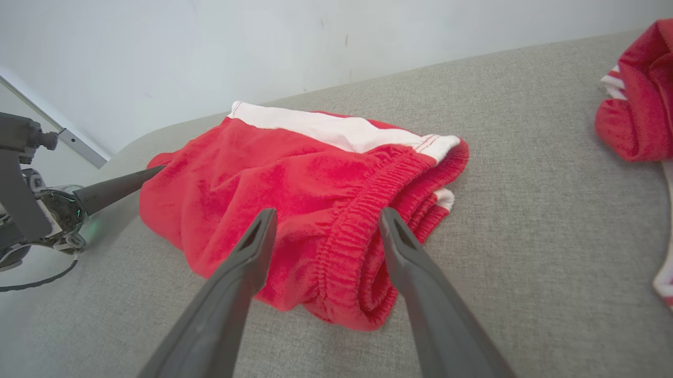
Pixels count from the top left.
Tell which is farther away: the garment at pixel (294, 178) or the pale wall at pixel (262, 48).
the pale wall
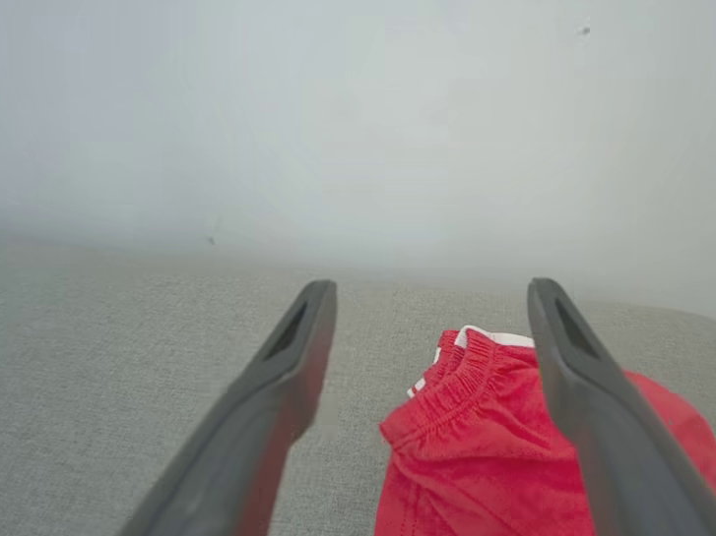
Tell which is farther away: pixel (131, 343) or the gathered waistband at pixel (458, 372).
pixel (131, 343)
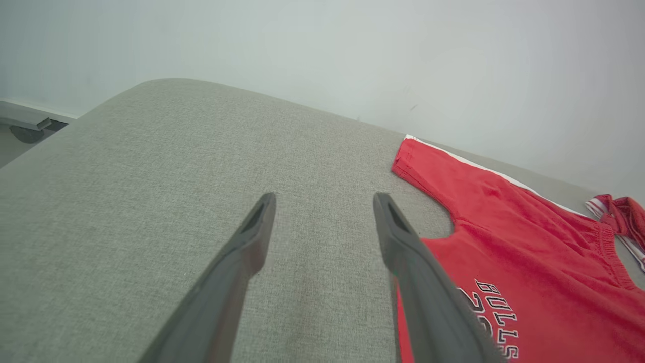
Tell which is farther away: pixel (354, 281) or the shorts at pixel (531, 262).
the shorts at pixel (531, 262)
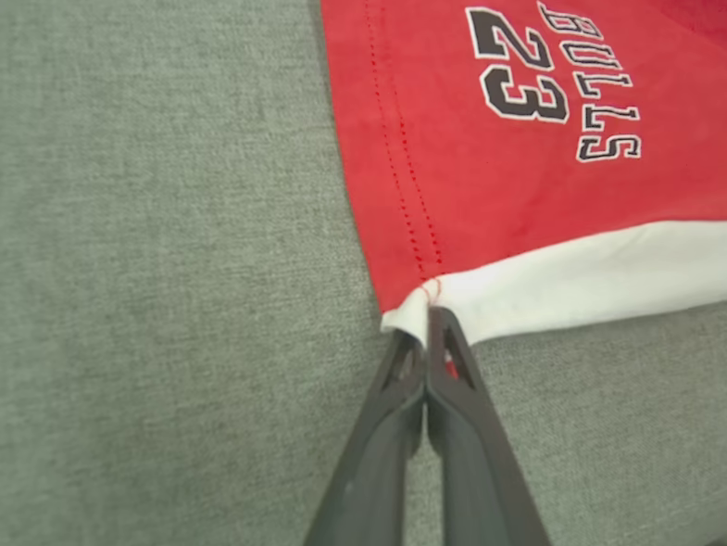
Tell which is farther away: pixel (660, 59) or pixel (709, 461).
pixel (660, 59)
